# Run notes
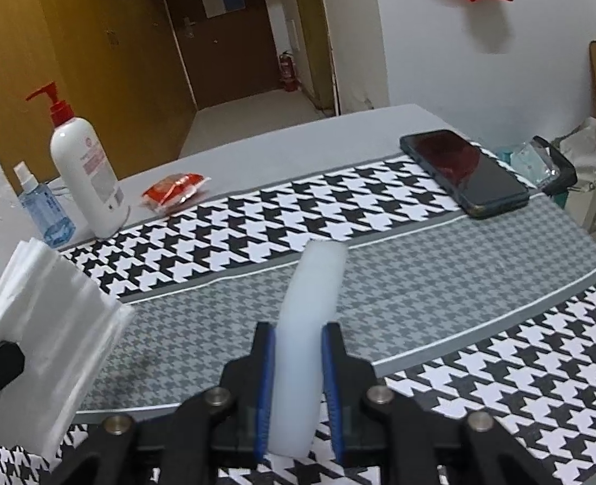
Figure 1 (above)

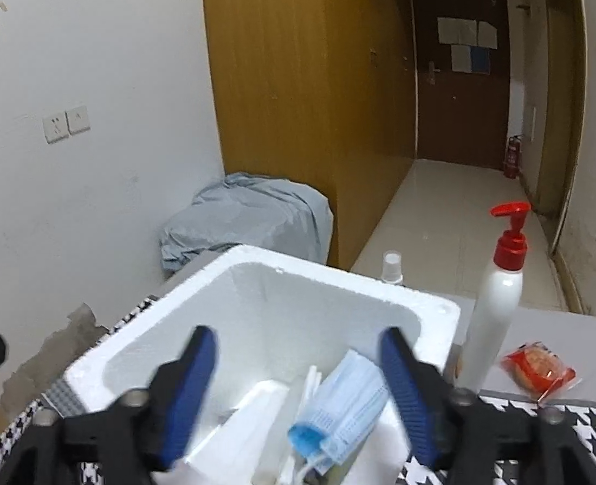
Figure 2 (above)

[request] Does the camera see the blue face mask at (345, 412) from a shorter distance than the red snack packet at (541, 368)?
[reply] yes
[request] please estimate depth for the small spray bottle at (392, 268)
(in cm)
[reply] Looks like 29.8 centimetres.
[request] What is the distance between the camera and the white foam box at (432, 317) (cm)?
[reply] The white foam box at (432, 317) sits about 18.0 centimetres away.
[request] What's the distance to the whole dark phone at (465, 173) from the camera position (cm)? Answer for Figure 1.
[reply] Somewhere near 29.9 centimetres.
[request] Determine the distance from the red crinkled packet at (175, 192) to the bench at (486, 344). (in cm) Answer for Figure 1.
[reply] 33.8 centimetres
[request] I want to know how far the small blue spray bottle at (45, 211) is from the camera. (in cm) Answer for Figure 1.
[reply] It's roughly 35.2 centimetres from the lens.
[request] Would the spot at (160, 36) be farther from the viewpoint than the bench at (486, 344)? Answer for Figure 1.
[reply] yes
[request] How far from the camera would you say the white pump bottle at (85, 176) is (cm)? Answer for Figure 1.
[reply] About 31.0 centimetres from the camera.
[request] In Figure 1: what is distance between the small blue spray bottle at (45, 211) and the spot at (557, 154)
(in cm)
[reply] Looks like 175.2 centimetres.
